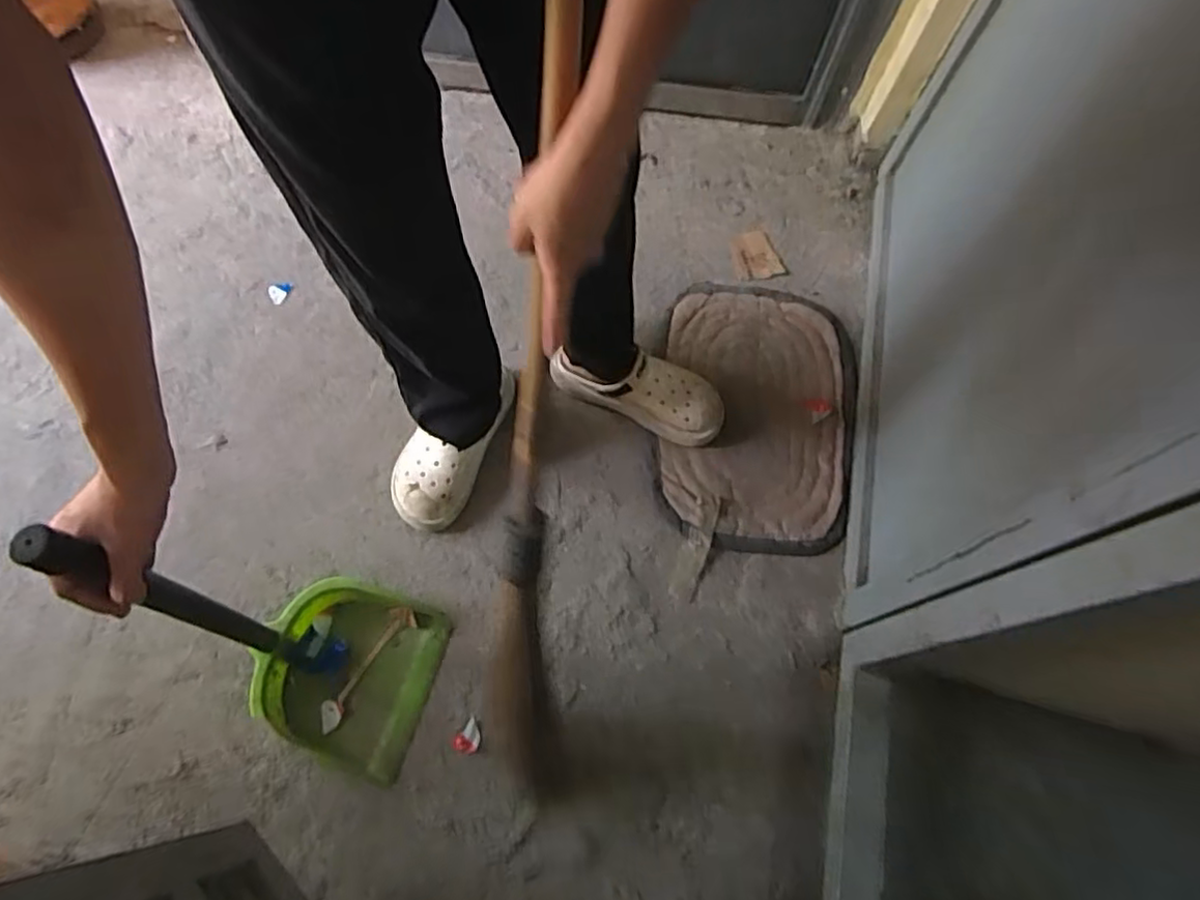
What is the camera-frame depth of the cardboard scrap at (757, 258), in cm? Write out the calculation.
Edge pixels: (749, 231), (767, 280)
Actual size parallel to the image plane ≈ 9.9 cm
Size in pixels = √((767 − 749)² + (280 − 231)²) = 52 px
Focal length ≈ 690 px
Depth = focal length × actual size / size in pixels = 690 × 9.9 / 52 = 131.4 cm
